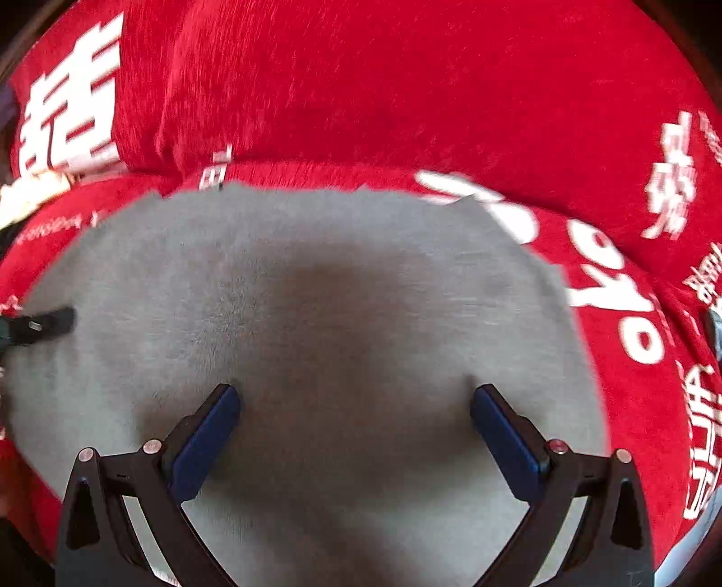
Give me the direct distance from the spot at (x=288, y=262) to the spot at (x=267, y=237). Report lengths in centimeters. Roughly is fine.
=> I'd say 3 centimeters.
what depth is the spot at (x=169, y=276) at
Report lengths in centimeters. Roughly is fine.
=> The camera is 16 centimeters from the spot at (x=169, y=276).
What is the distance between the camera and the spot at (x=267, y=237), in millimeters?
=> Looks like 184 millimeters.
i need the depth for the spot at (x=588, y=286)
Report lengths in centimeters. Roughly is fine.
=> Somewhere near 20 centimeters.
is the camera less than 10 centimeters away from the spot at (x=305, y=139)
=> No
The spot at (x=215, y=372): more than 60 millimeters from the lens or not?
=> Yes
